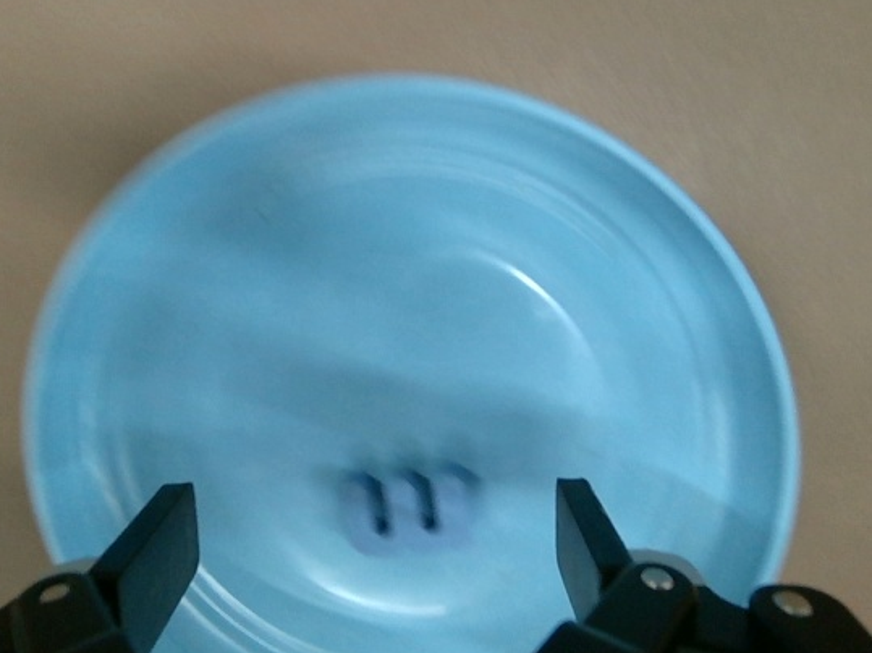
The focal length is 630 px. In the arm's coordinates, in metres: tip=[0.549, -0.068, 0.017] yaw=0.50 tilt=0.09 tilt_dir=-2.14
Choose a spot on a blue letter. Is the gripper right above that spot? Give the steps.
Blue letter: at (411, 501)
Spot straight below the gripper: (384, 469)
Gap right in the image ≈ 0.009 m
Gap up in the image ≈ -0.009 m
Image right, in the arm's axes = (cos(yaw), sin(yaw)) = (cos(0.50), sin(0.50)) = (0.878, 0.479)
Image up, in the arm's axes = (-sin(yaw), cos(yaw)) = (-0.479, 0.878)
Move = gap right · image right + gap up · image up = 0.009 · (0.878, 0.479) + (-0.009) · (-0.479, 0.878) = (0.012, -0.004) m
New position = tip + move = (0.549, -0.068) + (0.012, -0.004) = (0.561, -0.072) m
Length of the move = √(0.012² + (-0.004)²) = 0.013 m
Lined up (within 0.02 m)? 0.013 < 0.02, so yes
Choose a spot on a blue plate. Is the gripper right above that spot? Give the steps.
Blue plate: at (673, 335)
Spot straight below the gripper: (384, 469)
Gap right in the image ≈ 0.078 m
Gap up in the image ≈ 0.042 m
Image right, in the arm's axes = (cos(yaw), sin(yaw)) = (cos(0.50), sin(0.50)) = (0.878, 0.479)
Image up, in the arm's axes = (-sin(yaw), cos(yaw)) = (-0.479, 0.878)
Move = gap right · image right + gap up · image up = 0.078 · (0.878, 0.479) + 0.042 · (-0.479, 0.878) = (0.048, 0.074) m
New position = tip + move = (0.549, -0.068) + (0.048, 0.074) = (0.597, 0.006) m
Length of the move = √(0.048² + 0.074²) = 0.088 m
Lined up (within 0.02 m)? 0.088 ≥ 0.02, so no
